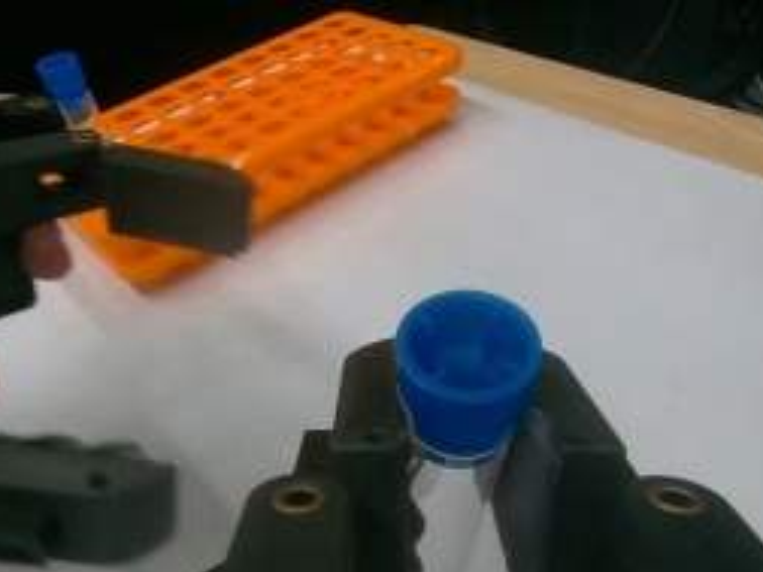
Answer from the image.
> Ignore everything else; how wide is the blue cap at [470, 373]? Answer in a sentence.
The breadth of the blue cap at [470, 373] is about 1.7 cm.
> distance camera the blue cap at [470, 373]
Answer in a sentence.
The blue cap at [470, 373] has a depth from the camera of 9.2 cm.
